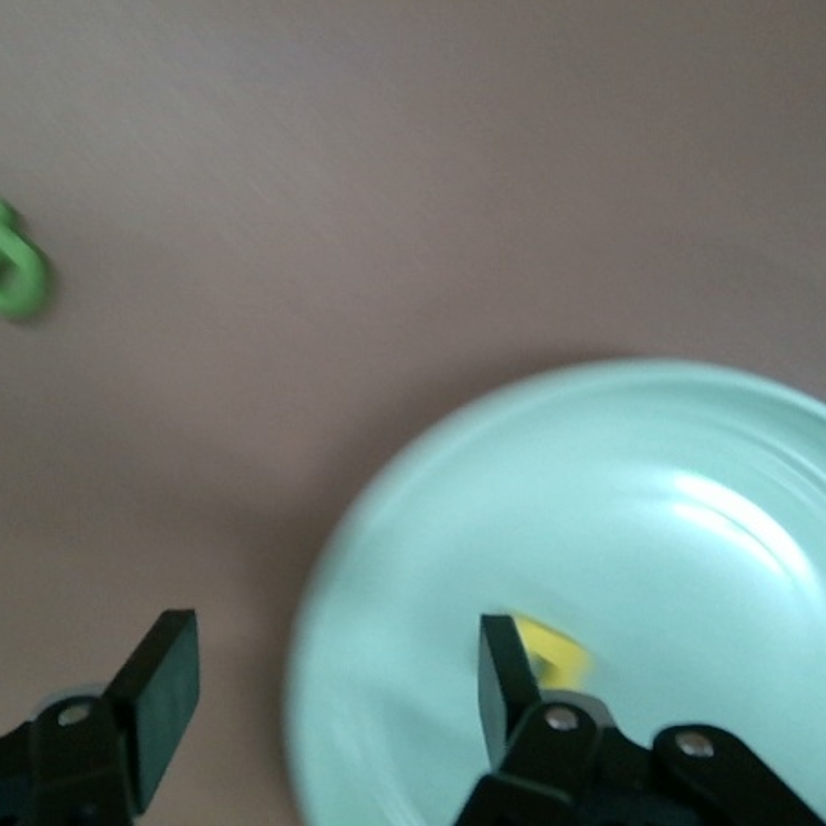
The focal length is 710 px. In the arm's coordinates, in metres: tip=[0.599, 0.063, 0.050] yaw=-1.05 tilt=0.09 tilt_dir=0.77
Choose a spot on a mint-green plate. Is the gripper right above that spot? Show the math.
Mint-green plate: at (754, 566)
Going straight down, the gripper lands at: (352, 598)
Offset right in the picture: about 0.120 m
Offset up in the picture: about 0.005 m
Picture right, in the arm's axes = (cos(yaw), sin(yaw)) = (cos(-1.05), sin(-1.05)) = (0.498, -0.867)
Picture up, in the arm's axes = (-sin(yaw), cos(yaw)) = (0.867, 0.498)
Move = offset right * picture right + offset up * picture up = 0.120 * (0.498, -0.867) + 0.005 * (0.867, 0.498) = (0.064, -0.102) m
New position = tip + move = (0.599, 0.063) + (0.064, -0.102) = (0.663, -0.039) m
Distance to move = sqrt(0.064^2 + (-0.102)^2) = 0.120 m
Lined up (within 0.02 m)? 0.120 >= 0.02, so no
